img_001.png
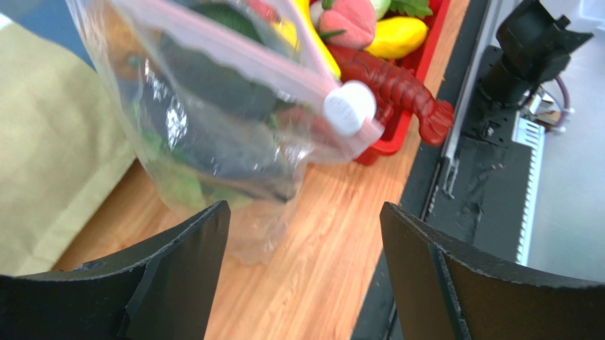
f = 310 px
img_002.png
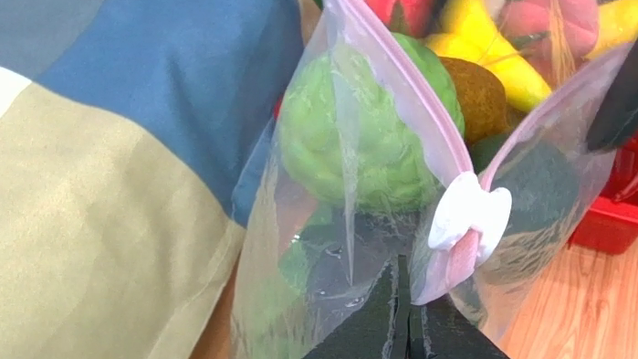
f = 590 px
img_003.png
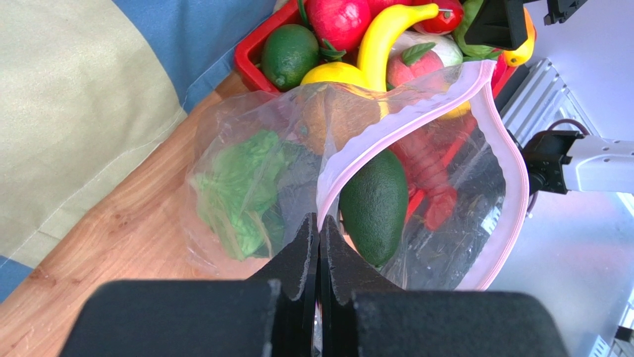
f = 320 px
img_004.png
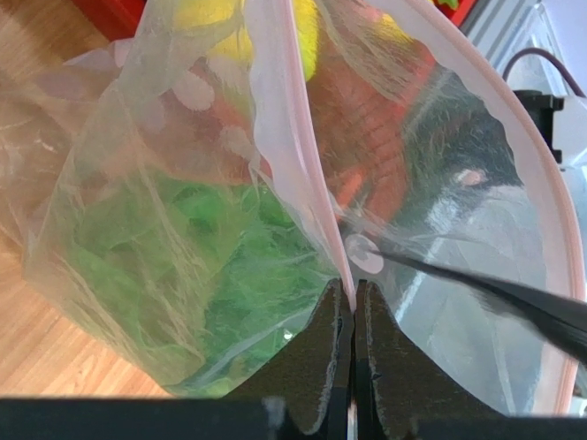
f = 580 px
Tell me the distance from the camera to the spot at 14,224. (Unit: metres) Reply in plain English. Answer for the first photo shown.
About 0.269 m from the camera.
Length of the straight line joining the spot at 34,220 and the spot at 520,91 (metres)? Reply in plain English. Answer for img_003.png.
~0.767 m
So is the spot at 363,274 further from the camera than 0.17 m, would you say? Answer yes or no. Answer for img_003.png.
No
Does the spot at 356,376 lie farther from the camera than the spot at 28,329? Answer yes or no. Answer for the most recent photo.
No
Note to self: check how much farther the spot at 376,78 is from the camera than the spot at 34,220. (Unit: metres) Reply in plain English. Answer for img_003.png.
Something like 0.092 m.
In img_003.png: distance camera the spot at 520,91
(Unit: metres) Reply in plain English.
Somewhere near 0.635 m.
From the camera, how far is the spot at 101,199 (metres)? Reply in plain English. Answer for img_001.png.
Looks like 0.316 m.
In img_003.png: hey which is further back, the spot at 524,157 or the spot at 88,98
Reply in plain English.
I'd go with the spot at 524,157.
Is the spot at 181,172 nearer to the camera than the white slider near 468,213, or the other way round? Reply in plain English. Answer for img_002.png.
Looks like the white slider near 468,213.
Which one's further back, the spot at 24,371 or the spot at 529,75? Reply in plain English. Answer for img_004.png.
The spot at 529,75, by depth.
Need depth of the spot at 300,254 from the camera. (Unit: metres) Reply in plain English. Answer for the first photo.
Its depth is about 0.368 m.
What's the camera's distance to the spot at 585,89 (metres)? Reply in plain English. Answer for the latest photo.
Roughly 0.832 m.
